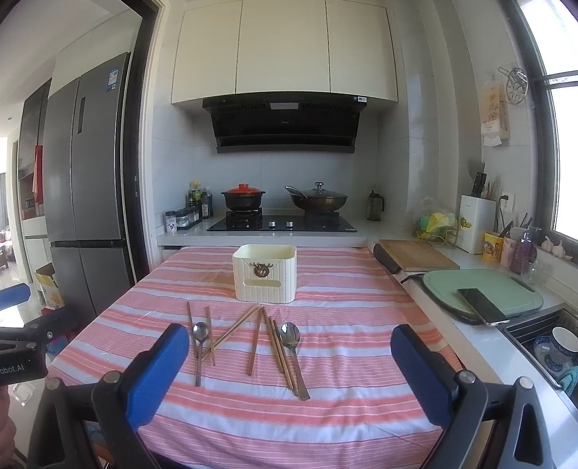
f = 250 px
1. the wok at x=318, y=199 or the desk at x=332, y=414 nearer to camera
Out of the wok at x=318, y=199 and the desk at x=332, y=414, closest to the camera is the desk.
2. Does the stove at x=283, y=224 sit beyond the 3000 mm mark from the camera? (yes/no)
no
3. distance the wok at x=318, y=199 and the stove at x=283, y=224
Measured point to point, the wok at x=318, y=199 and the stove at x=283, y=224 are 232 mm apart.
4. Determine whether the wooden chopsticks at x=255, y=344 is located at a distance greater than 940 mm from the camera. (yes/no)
no
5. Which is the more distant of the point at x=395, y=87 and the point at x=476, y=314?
Checking the point at x=395, y=87 against the point at x=476, y=314, the farther from the camera turns out to be the point at x=395, y=87.
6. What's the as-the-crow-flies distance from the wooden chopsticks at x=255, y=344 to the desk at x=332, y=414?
Measured in 3D, the distance from the wooden chopsticks at x=255, y=344 to the desk at x=332, y=414 is 222 mm.
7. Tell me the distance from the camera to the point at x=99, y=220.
The distance from the camera to the point at x=99, y=220 is 1035 mm.
